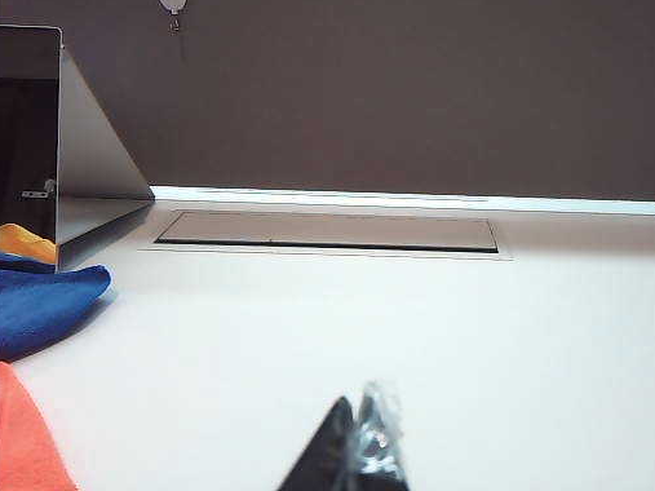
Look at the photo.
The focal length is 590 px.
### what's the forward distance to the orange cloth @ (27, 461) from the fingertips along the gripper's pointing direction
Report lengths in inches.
4.8 inches

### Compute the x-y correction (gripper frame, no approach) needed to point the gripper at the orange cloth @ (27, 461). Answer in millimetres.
Left by 201 millimetres; down by 212 millimetres

